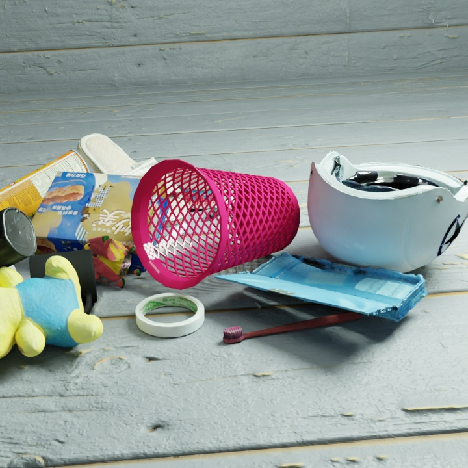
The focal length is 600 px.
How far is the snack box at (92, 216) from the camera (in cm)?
101.0
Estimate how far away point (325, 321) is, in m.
0.764
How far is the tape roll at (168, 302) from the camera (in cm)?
81.0
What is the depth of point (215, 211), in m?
1.192
